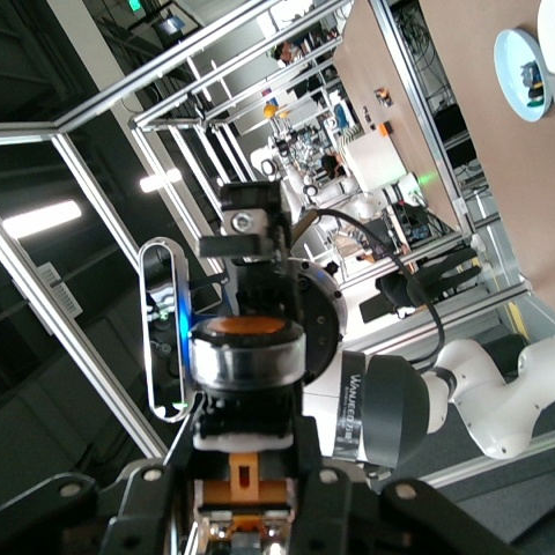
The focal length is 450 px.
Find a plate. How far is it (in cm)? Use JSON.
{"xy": [518, 57], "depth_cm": 83.5}
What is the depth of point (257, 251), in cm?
16.0
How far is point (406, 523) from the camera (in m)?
0.10
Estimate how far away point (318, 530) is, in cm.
9.0
